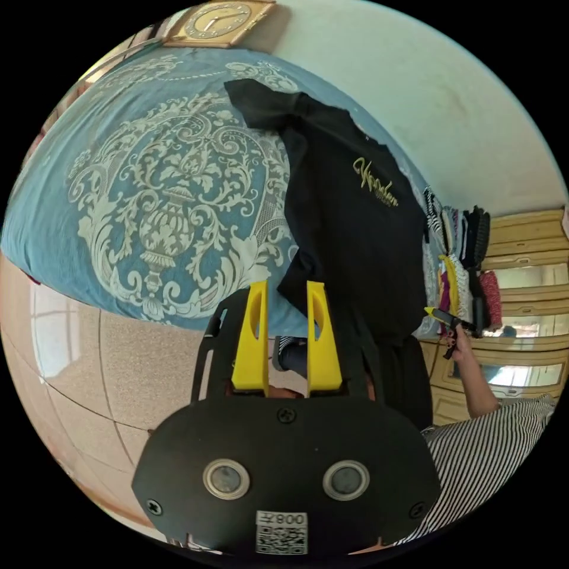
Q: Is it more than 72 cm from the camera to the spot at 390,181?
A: no
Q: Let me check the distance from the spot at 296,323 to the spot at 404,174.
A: roughly 83.3 cm
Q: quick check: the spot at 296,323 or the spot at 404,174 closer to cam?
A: the spot at 296,323
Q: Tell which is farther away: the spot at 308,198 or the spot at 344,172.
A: the spot at 344,172
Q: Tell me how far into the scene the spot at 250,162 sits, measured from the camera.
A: roughly 21.8 cm
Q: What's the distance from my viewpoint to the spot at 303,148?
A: roughly 25.0 cm
